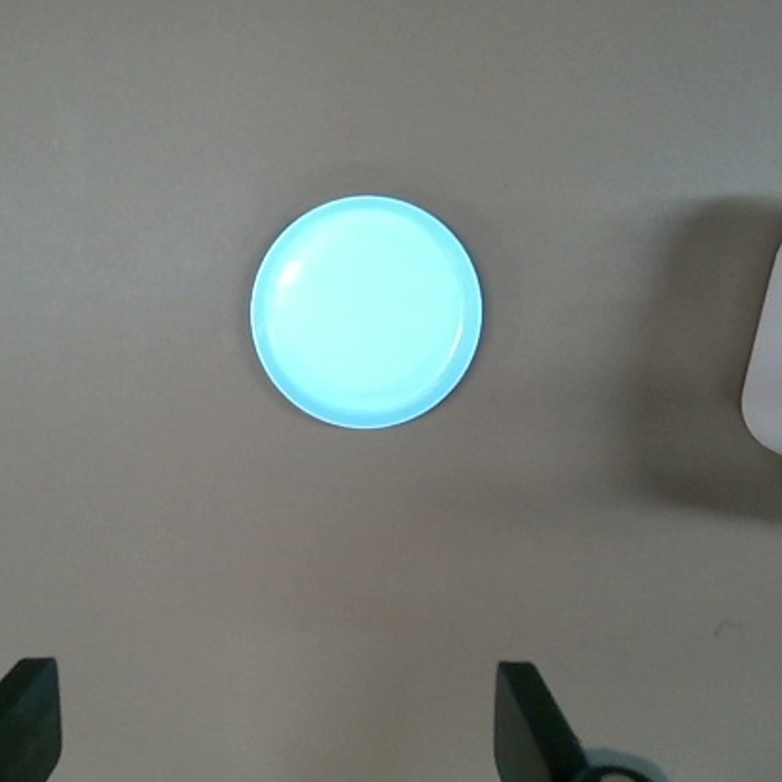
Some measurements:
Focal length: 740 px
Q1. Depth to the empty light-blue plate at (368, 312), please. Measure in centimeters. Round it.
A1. 61 cm

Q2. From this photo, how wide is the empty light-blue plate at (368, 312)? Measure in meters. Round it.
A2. 0.19 m

